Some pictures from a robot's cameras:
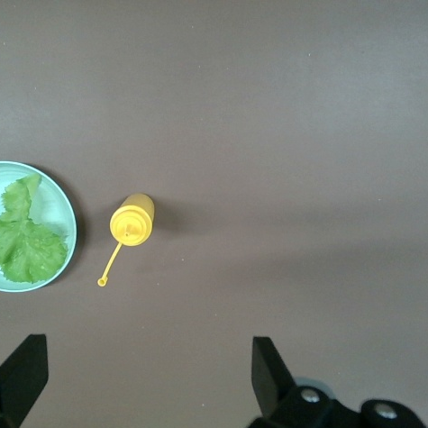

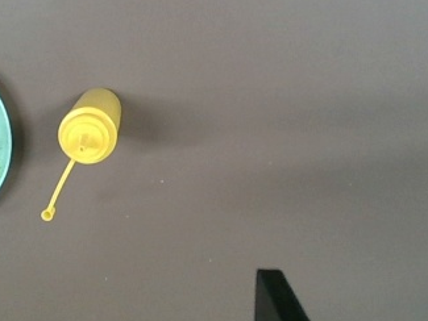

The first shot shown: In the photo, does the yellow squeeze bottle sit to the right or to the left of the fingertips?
Left
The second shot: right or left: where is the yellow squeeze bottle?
Left
